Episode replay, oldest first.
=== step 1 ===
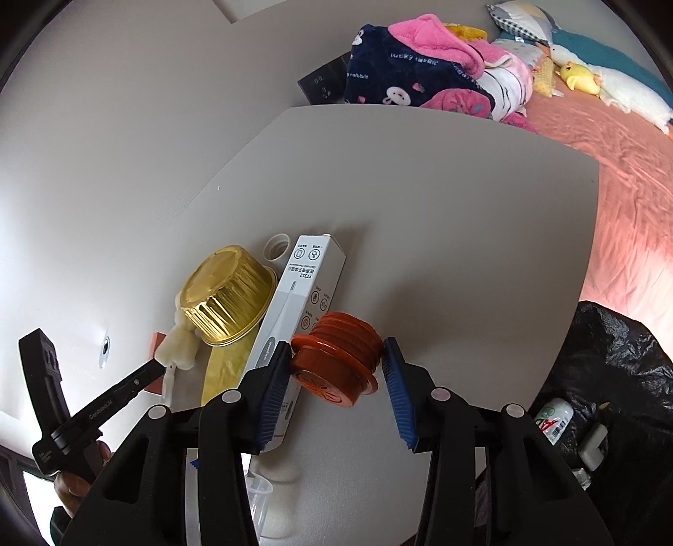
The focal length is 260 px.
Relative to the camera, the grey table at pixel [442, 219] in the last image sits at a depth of 0.17 meters.
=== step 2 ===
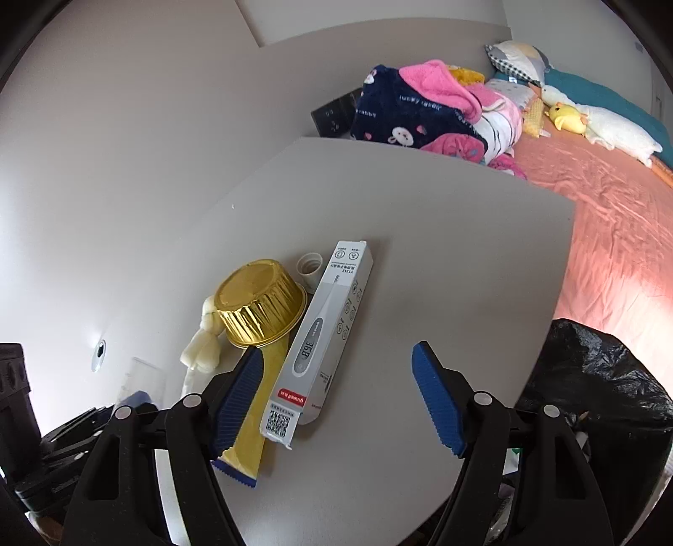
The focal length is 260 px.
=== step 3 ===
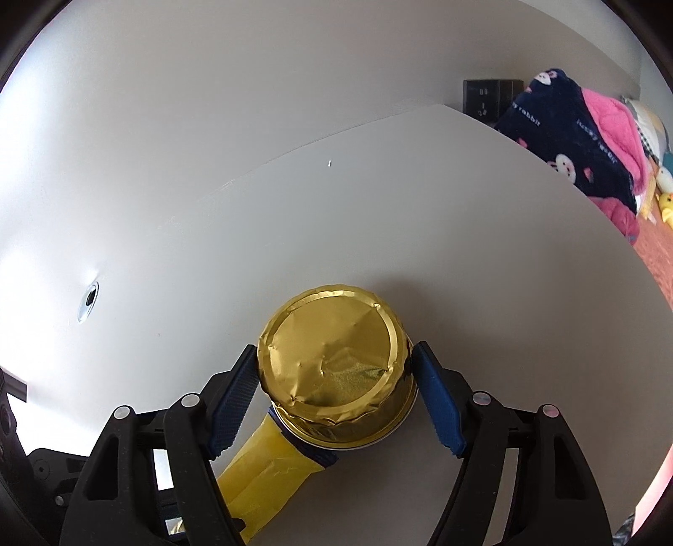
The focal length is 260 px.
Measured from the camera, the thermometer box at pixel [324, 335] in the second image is 0.17 meters away.
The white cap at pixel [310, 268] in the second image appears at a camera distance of 0.22 meters.
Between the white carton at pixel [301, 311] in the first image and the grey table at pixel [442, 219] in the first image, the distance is 0.11 meters.
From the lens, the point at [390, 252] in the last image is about 0.17 meters away.
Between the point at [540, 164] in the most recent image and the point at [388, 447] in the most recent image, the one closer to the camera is the point at [388, 447] in the most recent image.
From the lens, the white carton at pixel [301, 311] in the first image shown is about 0.15 meters away.
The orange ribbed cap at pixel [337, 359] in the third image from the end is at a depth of 0.10 meters.
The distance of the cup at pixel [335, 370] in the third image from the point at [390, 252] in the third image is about 0.10 meters.
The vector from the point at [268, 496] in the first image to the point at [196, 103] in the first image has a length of 0.49 meters.
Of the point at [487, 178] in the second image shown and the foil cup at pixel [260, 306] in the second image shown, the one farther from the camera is the point at [487, 178] in the second image shown.
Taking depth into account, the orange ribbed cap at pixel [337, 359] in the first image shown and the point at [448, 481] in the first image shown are 0.06 meters apart.
